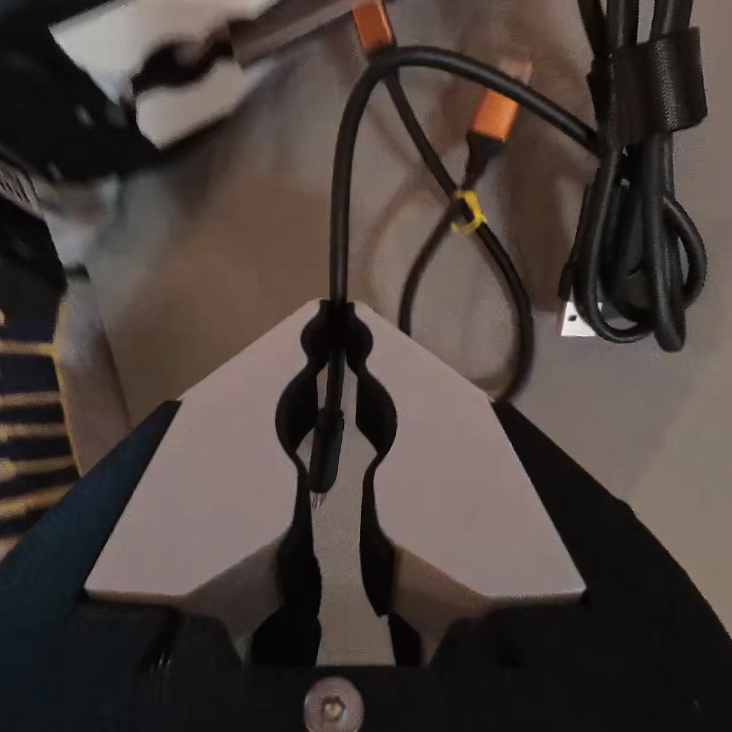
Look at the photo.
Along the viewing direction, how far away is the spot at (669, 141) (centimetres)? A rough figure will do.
13 centimetres

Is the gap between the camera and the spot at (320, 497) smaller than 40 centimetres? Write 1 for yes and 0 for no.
1

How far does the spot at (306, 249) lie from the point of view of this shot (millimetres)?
252 millimetres

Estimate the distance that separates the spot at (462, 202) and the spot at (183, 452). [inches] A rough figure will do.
6 inches

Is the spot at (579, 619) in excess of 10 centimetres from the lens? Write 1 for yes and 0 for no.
0

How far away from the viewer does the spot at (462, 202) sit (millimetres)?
197 millimetres

